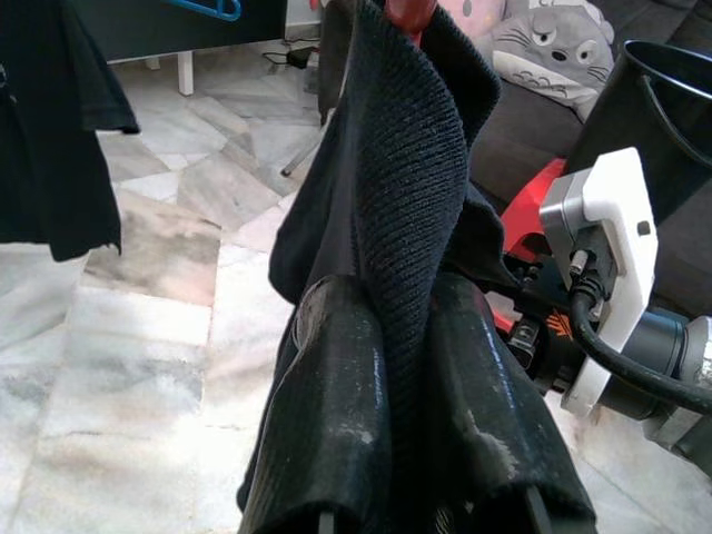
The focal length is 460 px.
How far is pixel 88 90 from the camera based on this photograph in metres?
0.594

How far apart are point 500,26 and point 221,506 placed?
133.9 cm

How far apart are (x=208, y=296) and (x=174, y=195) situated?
38.3 centimetres

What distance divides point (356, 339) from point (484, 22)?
1413 mm

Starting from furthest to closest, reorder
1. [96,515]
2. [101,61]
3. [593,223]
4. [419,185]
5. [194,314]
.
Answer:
[194,314], [96,515], [101,61], [593,223], [419,185]

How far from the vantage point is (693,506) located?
3.385 feet

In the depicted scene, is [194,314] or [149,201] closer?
[194,314]

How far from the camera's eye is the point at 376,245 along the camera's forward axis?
0.071 metres

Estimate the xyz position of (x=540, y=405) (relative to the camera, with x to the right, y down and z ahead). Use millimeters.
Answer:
(24, 19, 61)

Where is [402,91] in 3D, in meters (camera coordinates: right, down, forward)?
(0.006, -0.026, 0.068)

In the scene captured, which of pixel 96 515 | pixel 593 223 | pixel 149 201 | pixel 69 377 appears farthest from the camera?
pixel 149 201

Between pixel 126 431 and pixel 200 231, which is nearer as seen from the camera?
pixel 126 431

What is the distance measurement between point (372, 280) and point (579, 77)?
4.601 feet

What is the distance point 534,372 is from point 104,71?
64.7cm

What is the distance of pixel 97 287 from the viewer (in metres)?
1.019

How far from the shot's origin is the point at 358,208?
2.89 inches

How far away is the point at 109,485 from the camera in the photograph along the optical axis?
767 millimetres

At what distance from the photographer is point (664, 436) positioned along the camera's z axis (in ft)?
0.699

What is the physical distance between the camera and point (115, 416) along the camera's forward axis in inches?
33.23

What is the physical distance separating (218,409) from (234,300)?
275mm

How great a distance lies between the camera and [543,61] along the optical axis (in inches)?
48.67

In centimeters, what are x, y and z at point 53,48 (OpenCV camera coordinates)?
(-38.4, -27.0, 56.3)

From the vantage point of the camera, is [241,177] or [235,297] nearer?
[235,297]
